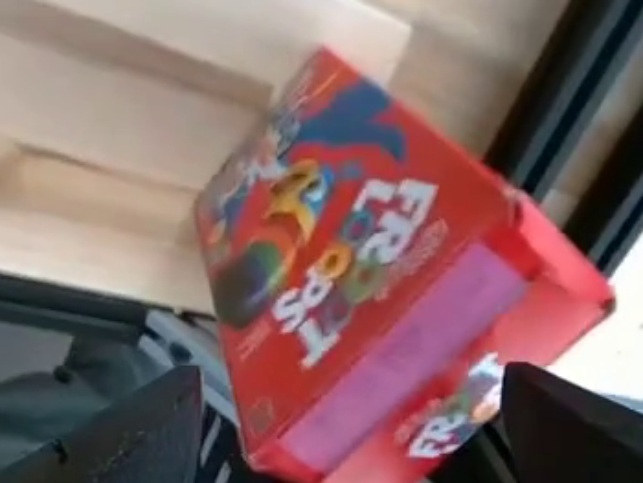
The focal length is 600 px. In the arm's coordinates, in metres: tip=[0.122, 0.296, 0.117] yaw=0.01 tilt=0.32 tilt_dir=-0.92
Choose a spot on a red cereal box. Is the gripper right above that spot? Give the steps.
Red cereal box: pixel (386, 285)
Spot straight below the gripper: (361, 386)
Offset right in the picture ≈ 0.005 m
Offset up in the picture ≈ 0.020 m
Picture right, in the arm's axes = (cos(yaw), sin(yaw)) = (cos(0.01), sin(0.01)) = (1.000, 0.010)
Picture up, in the arm's axes = (-sin(yaw), cos(yaw)) = (-0.010, 1.000)
Move = offset right · picture right + offset up · picture up = 0.005 · (1.000, 0.010) + 0.020 · (-0.010, 1.000) = (0.005, 0.020) m
Goal = tip + move = (0.122, 0.296) + (0.005, 0.020) = (0.127, 0.316) m
Length of the move = √(0.005² + 0.020²) = 0.021 m
Lined up (within 0.02 m)? 0.021 ≥ 0.02, so no
